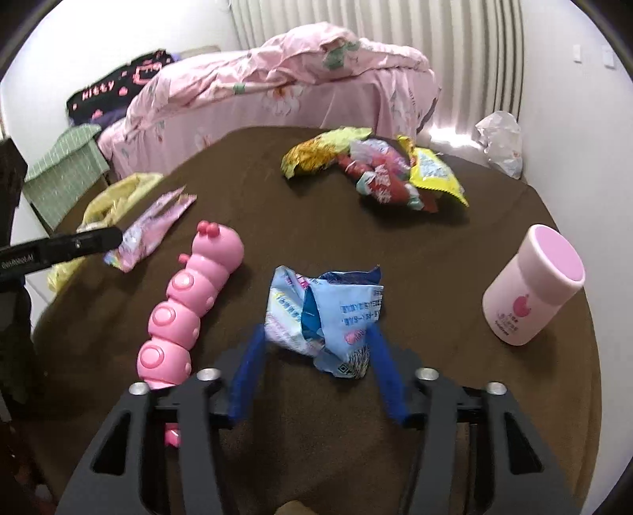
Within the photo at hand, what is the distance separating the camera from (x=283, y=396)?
0.114m

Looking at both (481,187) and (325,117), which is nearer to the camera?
(481,187)

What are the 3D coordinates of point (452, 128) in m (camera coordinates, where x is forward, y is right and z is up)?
(1.614, 1.153, 1.166)

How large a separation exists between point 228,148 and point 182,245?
220 millimetres

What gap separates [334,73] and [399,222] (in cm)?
31.6

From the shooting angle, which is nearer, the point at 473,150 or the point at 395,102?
the point at 395,102

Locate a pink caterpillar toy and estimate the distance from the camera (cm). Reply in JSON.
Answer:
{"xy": [190, 293], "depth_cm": 12.9}

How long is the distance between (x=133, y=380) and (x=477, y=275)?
0.257m

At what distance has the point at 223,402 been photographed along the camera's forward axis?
0.213ft

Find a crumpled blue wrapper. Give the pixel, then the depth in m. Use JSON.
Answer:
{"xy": [325, 312], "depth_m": 0.108}

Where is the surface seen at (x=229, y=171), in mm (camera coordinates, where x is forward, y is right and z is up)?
(277, -110, 118)

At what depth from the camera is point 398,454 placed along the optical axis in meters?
0.090

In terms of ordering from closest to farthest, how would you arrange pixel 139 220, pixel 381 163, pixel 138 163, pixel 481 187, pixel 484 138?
pixel 139 220 < pixel 381 163 < pixel 481 187 < pixel 138 163 < pixel 484 138

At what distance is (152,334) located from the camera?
112 millimetres

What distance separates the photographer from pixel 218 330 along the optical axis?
0.138 m

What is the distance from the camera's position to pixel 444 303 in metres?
0.148

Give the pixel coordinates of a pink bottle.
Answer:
(530, 293)

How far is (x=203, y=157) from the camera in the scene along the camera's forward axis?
0.321 meters

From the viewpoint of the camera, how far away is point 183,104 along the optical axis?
0.500 meters

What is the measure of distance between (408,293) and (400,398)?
0.317ft
